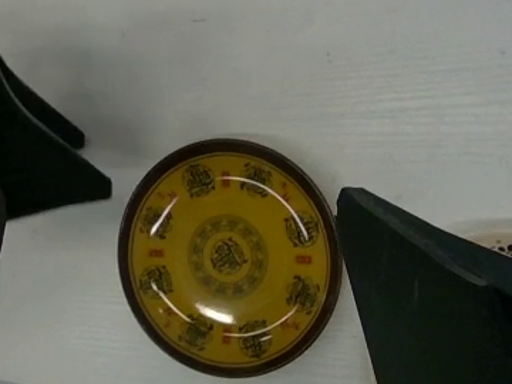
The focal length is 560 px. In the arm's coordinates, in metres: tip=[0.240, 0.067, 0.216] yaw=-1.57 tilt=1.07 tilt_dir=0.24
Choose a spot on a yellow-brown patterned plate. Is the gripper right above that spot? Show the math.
Yellow-brown patterned plate: pixel (229, 259)
Going straight down, the gripper lands at: (311, 211)
Offset right in the image ≈ -0.056 m
Offset up in the image ≈ -0.030 m
Image right, in the arm's axes = (cos(yaw), sin(yaw)) = (cos(-1.57), sin(-1.57)) = (0.001, -1.000)
Image up, in the arm's axes = (-sin(yaw), cos(yaw)) = (1.000, 0.001)
Move = offset right · image right + offset up · image up = -0.056 · (0.001, -1.000) + (-0.030) · (1.000, 0.001) = (-0.030, 0.056) m
Target = tip + move = (0.240, 0.067) + (-0.030, 0.056) = (0.210, 0.123) m
Distance to move = √((-0.030)² + 0.056²) = 0.064 m
Lined up (within 0.02 m)? 0.064 ≥ 0.02, so no
